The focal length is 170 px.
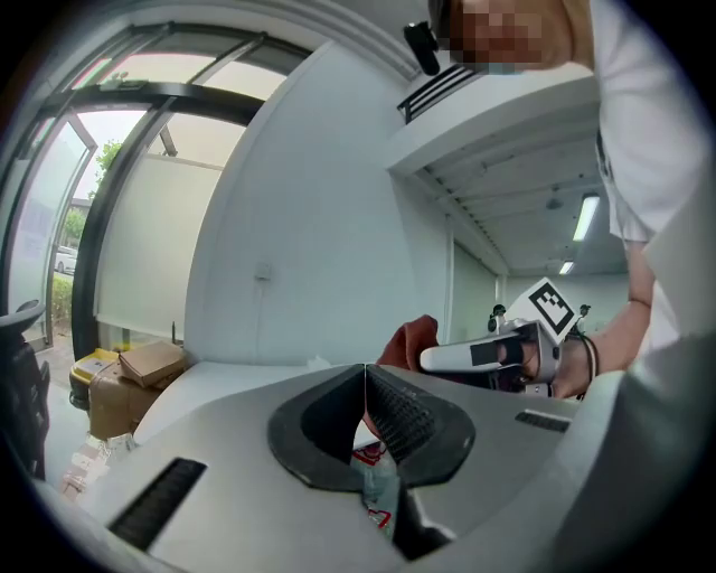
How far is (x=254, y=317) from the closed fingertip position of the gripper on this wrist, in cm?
89.1

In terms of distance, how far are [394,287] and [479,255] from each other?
9.307 ft

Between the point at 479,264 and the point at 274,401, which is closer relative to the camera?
the point at 274,401

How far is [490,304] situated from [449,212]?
10.426 feet

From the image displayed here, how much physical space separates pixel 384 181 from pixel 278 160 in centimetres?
89.7

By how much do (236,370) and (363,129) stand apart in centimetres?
204.4

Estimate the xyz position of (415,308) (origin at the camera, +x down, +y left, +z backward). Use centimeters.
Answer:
(21.4, -51.7, -155.8)

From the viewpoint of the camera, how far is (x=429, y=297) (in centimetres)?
170.7

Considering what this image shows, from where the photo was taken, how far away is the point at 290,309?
0.903 m

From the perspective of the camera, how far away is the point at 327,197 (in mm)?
1043

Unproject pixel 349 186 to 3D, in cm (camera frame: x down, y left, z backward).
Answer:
(-74.2, 8.9, -114.3)

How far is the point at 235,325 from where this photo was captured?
0.726 m

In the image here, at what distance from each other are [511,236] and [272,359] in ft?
12.854

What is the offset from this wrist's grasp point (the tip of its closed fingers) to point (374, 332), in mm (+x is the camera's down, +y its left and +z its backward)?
(305, -89, -1142)

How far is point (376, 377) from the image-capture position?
9.5 cm

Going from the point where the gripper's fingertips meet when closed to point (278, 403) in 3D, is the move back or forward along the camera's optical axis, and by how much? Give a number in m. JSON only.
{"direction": "back", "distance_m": 0.050}

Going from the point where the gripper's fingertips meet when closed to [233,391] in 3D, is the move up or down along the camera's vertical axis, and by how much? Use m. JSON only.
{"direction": "down", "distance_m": 0.339}

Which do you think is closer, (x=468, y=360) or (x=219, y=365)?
(x=468, y=360)

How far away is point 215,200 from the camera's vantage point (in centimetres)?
65.2

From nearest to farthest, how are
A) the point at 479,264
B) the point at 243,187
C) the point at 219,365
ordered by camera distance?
the point at 219,365
the point at 243,187
the point at 479,264

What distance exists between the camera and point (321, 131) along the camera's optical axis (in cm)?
100.3

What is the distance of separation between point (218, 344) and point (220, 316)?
0.469 ft

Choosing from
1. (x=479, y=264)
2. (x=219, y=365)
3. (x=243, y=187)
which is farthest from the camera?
(x=479, y=264)

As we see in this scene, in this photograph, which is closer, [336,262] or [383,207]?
[336,262]

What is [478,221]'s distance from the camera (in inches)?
92.31

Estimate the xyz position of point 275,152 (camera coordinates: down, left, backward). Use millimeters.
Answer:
(-845, 542, -834)

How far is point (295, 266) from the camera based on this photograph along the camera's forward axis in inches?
36.48
